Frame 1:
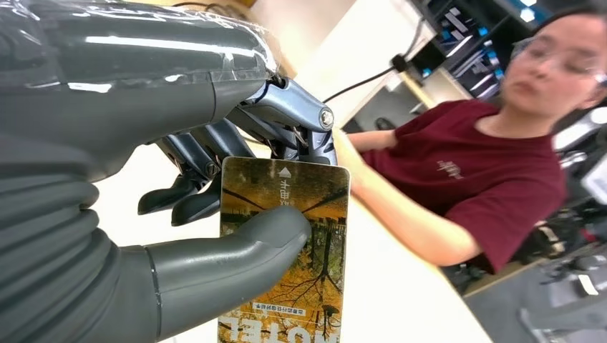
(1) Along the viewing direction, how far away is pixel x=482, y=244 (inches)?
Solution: It's roughly 21.2 inches from the lens.
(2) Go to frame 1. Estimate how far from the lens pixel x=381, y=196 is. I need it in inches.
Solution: I'd estimate 20.0 inches.
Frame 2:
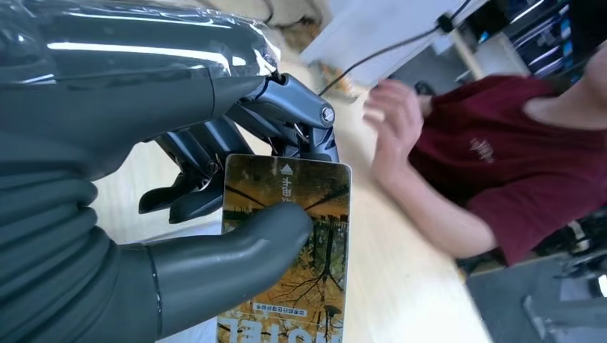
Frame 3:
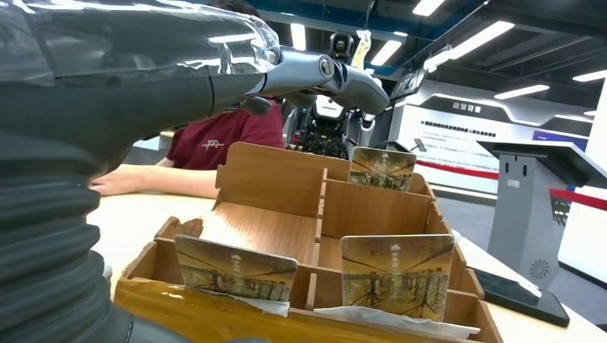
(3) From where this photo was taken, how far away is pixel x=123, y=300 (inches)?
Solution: About 5.9 inches.
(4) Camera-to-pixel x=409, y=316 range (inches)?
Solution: Roughly 6.5 inches from the viewpoint.
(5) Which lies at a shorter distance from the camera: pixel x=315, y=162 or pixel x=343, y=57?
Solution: Pixel x=315, y=162 is the nearer one.
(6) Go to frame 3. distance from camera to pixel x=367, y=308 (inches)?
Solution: Depth: 6.4 inches.
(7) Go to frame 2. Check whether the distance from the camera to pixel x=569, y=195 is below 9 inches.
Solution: no
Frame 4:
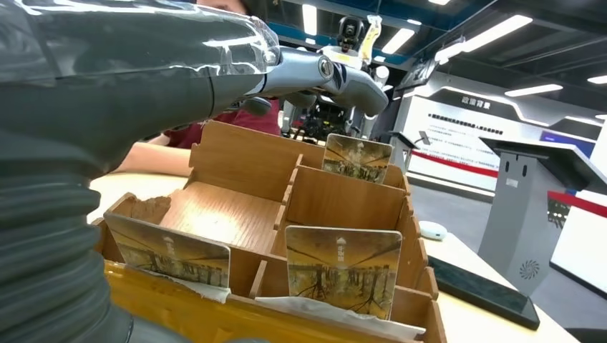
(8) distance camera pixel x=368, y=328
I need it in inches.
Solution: It's about 6.0 inches away.
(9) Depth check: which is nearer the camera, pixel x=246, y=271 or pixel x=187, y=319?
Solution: The closer one is pixel x=187, y=319.
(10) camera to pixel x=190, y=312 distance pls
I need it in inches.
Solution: Looks like 5.8 inches.
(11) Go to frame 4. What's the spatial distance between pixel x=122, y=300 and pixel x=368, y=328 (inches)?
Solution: Close to 4.8 inches.
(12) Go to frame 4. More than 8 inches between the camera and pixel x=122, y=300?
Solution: no
